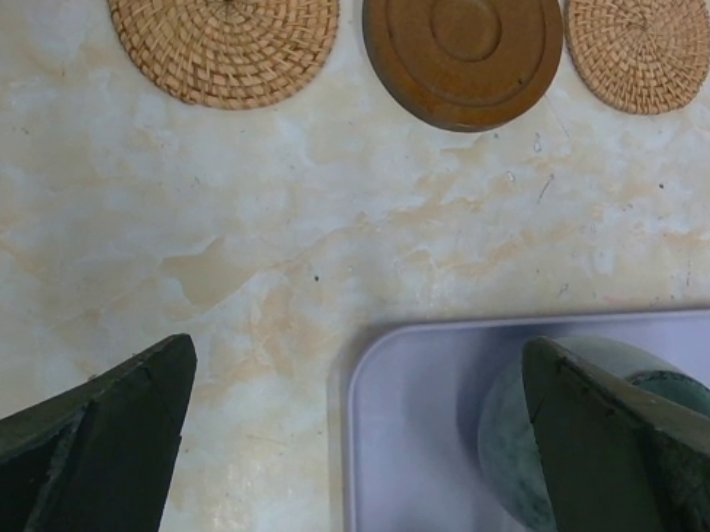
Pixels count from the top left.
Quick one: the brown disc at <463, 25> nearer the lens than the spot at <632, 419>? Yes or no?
no
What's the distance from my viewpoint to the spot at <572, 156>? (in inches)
12.4 inches
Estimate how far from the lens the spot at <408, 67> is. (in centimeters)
28.3 centimeters
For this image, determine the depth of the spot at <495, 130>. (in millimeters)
305 millimeters
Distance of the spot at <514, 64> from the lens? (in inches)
11.8 inches
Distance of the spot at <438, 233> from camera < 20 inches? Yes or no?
yes
